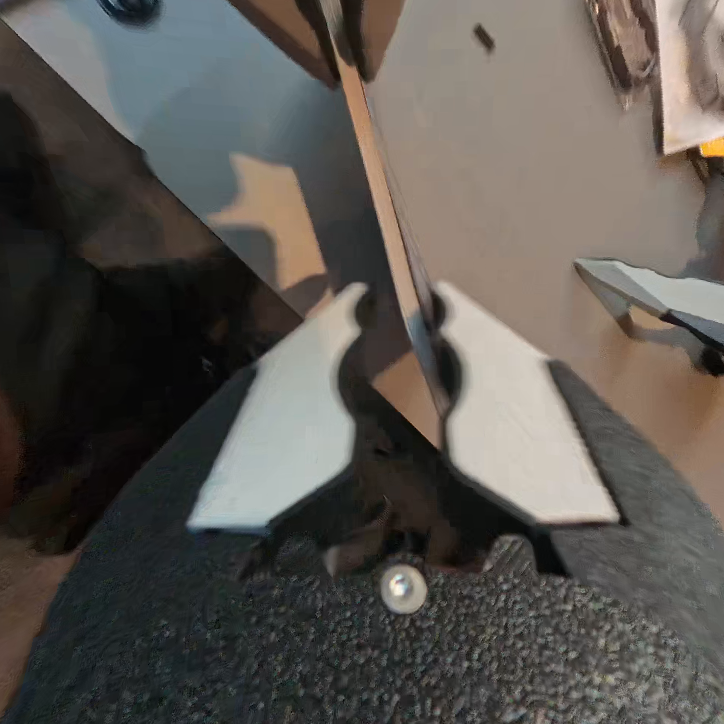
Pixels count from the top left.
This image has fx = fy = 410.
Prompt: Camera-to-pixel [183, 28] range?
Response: About 25.4 cm.

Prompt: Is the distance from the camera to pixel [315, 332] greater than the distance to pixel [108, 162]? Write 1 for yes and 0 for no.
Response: 0

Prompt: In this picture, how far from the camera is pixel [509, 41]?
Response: About 21.9 cm.

